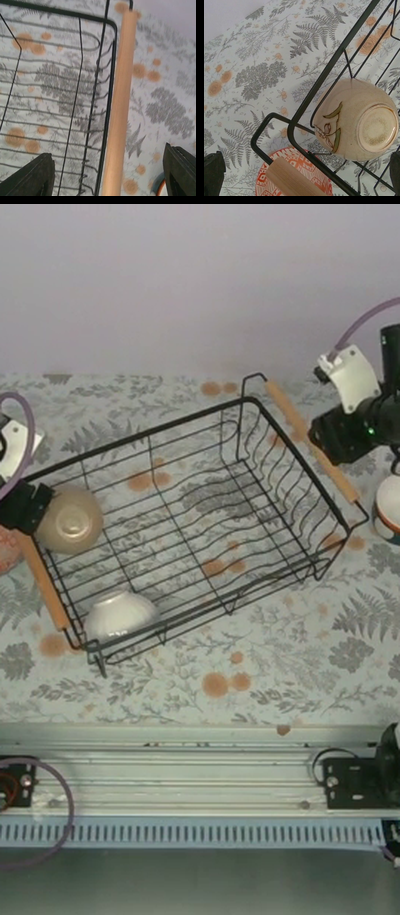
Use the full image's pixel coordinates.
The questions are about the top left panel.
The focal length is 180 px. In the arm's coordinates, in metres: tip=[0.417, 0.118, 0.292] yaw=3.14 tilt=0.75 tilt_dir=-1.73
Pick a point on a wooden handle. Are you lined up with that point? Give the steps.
Wooden handle: at (118, 111)
Where the gripper would land, going straight down: (90, 155)
Error right in the picture ≈ 0.021 m
Error up in the picture ≈ 0.048 m
Picture right, in the arm's axes = (cos(yaw), sin(yaw)) = (cos(3.14), sin(3.14)) = (-1.000, 0.002)
Picture up, in the arm's axes = (-sin(yaw), cos(yaw)) = (-0.002, -1.000)
Move = error right × picture right + error up × picture up = 0.021 × (-1.000, 0.002) + 0.048 × (-0.002, -1.000) = (-0.021, -0.048) m
Goal = tip + move = (0.417, 0.118) + (-0.021, -0.048) = (0.396, 0.070) m
Length of the move = √((-0.021)² + (-0.048)²) = 0.052 m
Lined up (within 0.02 m)? 0.052 ≥ 0.02, so no
